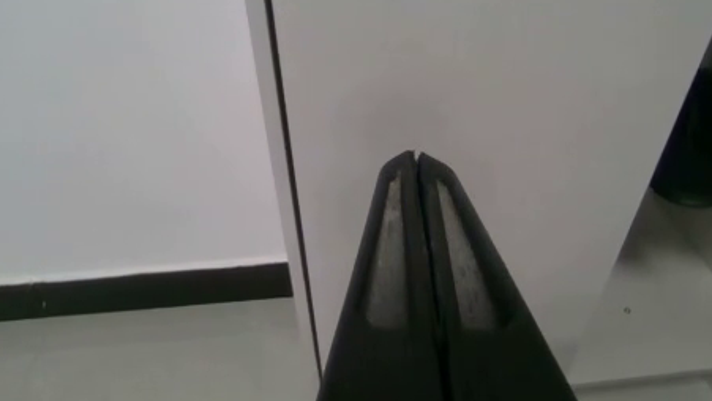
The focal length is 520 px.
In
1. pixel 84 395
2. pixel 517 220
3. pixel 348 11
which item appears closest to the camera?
pixel 348 11

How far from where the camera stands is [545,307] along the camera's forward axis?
41.1 centimetres

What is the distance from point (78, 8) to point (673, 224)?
0.733 meters

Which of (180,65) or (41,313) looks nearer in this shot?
(180,65)

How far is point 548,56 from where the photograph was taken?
10.57 inches

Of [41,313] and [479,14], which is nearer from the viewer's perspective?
[479,14]

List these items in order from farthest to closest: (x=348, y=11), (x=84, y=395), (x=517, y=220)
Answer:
(x=84, y=395)
(x=517, y=220)
(x=348, y=11)

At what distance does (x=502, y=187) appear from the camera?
0.325 metres

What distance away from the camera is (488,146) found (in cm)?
30.2

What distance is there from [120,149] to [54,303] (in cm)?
29.2

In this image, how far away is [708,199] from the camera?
39.5 centimetres

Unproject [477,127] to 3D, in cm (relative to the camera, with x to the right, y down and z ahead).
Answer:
(6.9, -4.2, 29.3)

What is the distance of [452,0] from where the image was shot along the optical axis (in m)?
0.243

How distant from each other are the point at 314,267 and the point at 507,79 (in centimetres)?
16.9

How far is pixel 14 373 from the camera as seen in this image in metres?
0.703

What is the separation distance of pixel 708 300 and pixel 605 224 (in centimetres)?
33.2

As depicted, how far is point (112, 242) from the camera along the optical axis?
68.8 centimetres

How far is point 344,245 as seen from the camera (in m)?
0.336

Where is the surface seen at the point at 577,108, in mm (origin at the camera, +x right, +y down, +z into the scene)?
(127, -53, 292)

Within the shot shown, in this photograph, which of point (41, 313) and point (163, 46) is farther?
point (41, 313)

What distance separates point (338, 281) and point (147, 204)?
39.1cm

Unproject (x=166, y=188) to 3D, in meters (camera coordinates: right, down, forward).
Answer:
(-0.232, -0.015, 0.641)

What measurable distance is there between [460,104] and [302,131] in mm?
88
